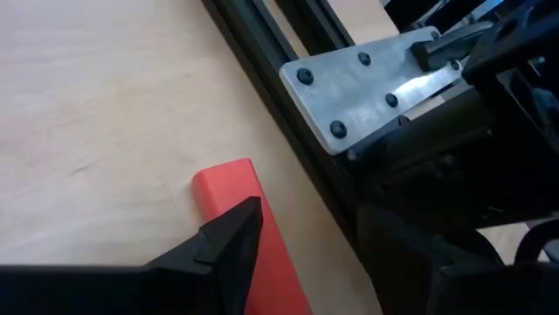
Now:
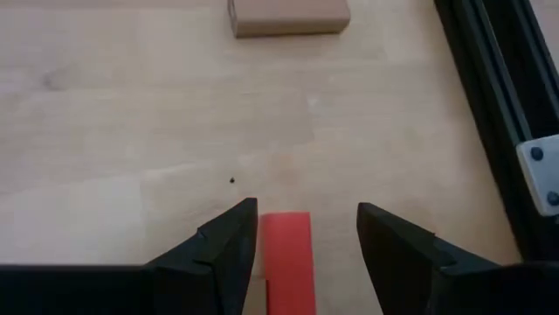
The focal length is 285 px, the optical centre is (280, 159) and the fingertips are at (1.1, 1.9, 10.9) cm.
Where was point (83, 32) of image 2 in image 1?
out of view
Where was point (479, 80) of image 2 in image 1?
out of view
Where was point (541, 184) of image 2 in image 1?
[316, 113]
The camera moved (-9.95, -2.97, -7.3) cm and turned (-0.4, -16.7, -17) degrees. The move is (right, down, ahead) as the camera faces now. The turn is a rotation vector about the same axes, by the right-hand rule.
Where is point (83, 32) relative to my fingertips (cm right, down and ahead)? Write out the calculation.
Same point in image 1: out of view, so can't triangulate
Estimated depth ≈ 15.7 cm
Right of the camera ≈ -11.0 cm
Down from the camera ≈ -7.1 cm
From the fingertips = (right, down, depth) - fingertips = (-11.0, -7.1, 15.7) - (1.1, 1.9, 10.9) = (-12.1, -9.0, 4.8) cm
Between the fingers? no
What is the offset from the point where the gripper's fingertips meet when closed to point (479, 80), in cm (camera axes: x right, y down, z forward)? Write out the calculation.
Same point in image 1: out of view, so can't triangulate
Estimated depth ≈ 20.9 cm
Right of the camera ≈ 14.8 cm
Down from the camera ≈ -5.9 cm
From the fingertips = (right, down, depth) - fingertips = (14.8, -5.9, 20.9) - (1.1, 1.9, 10.9) = (13.7, -7.8, 10.0) cm
Between the fingers? no
